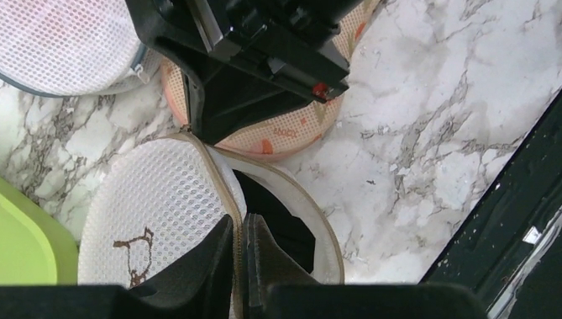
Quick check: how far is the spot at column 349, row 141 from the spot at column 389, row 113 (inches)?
Looks like 1.9 in.
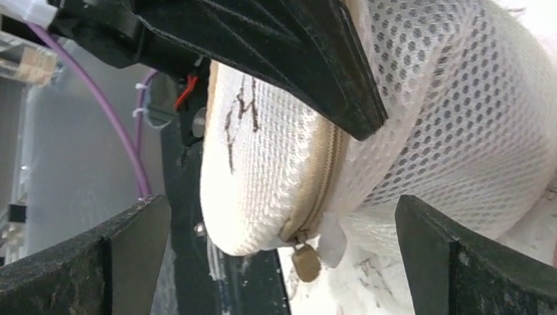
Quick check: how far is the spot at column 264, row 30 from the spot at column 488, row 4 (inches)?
Looks like 3.7 in.
